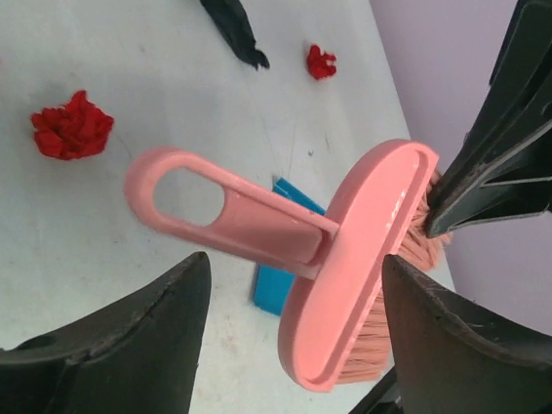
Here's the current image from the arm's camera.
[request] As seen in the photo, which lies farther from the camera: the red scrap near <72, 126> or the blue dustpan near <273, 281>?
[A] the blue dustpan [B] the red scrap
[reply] A
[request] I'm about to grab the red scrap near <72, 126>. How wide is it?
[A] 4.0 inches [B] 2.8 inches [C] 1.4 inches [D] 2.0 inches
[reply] C
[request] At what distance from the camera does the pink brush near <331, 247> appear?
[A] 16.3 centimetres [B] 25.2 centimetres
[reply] A
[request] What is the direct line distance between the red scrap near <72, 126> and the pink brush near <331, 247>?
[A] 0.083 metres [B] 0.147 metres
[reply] B
